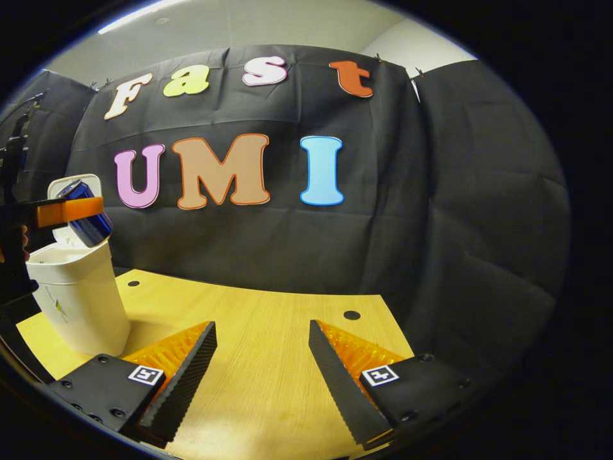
Let me know the depth of the point at column 372, row 321. (Unit: millimeters)
Answer:
554mm
Depth to the wooden desk @ column 267, row 306, please. (Unit: millimeters)
Answer:
602mm
I need the actual distance from the point at column 377, row 312 to the wooden desk @ column 267, row 306, not the on-screen one. (Unit: millimeters)
Answer:
356mm
Is the point at column 95, row 296 nearer the camera than the point at column 278, row 308, or is it the reverse?
Answer:
the point at column 95, row 296
How far does the camera sit from the point at column 349, row 268? (Unit: millimeters)
Answer:
796mm
What's the camera depth reading for the point at column 277, row 272? (Unit: millimeters)
Answer:
776mm
Give the depth of the point at column 386, row 275 relative to the camera. (Unit: millimeters)
Answer:
817mm
